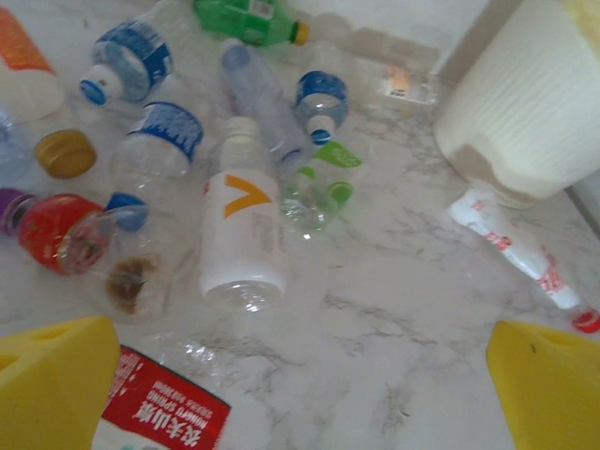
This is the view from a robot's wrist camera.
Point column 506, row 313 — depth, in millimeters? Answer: 429 millimeters
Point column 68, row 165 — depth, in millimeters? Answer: 287 millimeters
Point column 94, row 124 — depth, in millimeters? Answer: 347 millimeters
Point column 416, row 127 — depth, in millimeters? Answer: 579 millimeters
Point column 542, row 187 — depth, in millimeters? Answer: 518 millimeters
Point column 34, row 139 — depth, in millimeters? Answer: 280 millimeters
